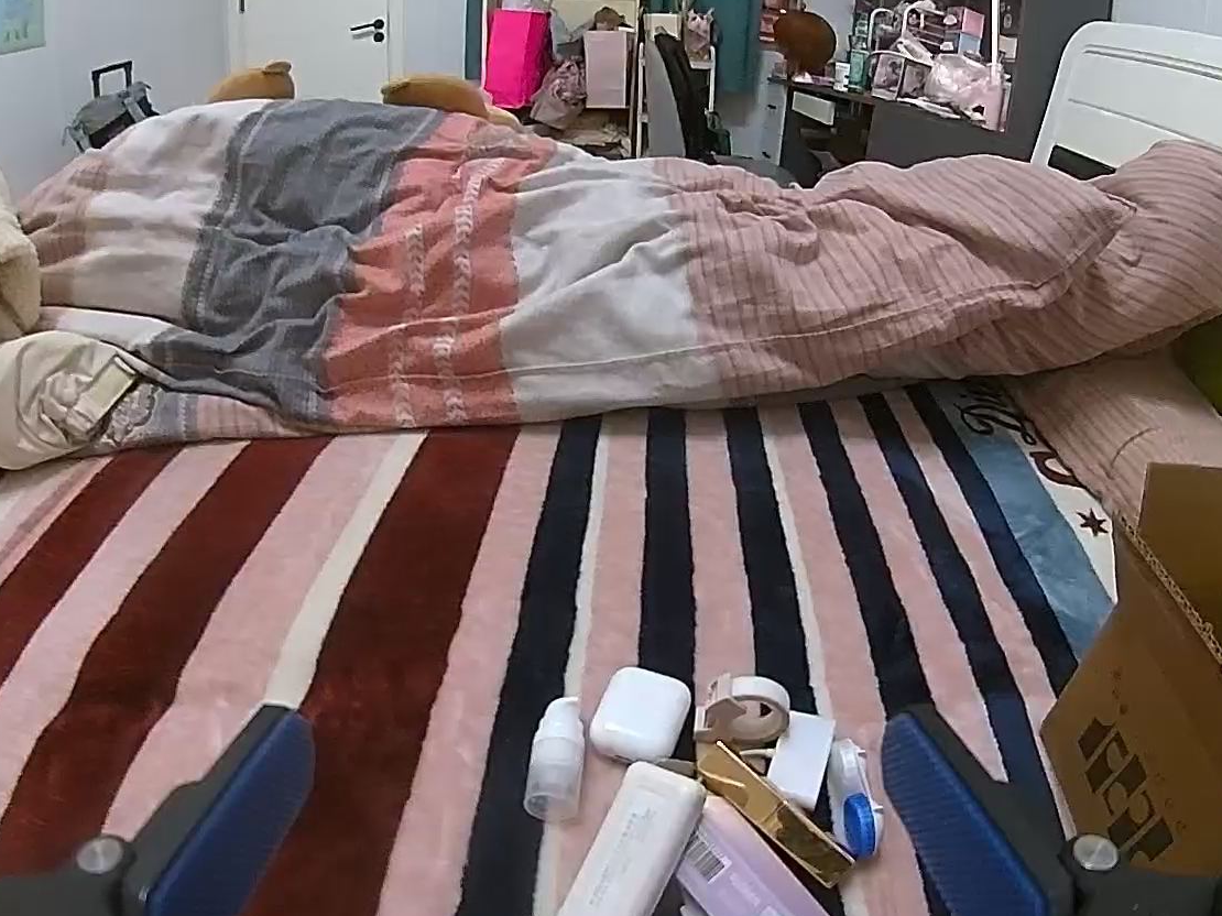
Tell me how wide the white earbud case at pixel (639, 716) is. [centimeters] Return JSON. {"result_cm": 4.5}
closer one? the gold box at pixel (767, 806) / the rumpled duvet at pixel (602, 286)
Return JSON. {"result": "gold box"}
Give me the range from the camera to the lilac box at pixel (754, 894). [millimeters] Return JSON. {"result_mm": 226}
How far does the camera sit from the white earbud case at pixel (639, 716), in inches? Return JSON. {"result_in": 12.7}
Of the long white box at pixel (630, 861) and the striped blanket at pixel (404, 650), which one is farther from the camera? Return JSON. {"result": "striped blanket"}
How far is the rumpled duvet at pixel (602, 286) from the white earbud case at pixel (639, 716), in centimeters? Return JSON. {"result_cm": 35.5}
